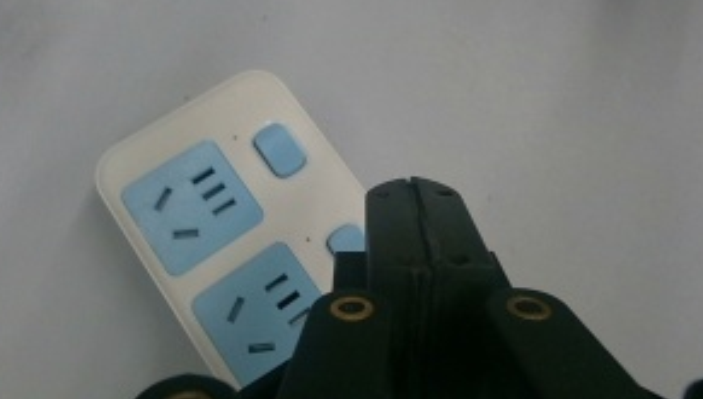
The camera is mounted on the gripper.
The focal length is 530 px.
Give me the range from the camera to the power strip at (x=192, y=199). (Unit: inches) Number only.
6.6
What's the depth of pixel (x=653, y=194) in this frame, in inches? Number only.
8.3
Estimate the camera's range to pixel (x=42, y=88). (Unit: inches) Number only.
8.2
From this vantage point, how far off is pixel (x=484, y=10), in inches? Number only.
9.1
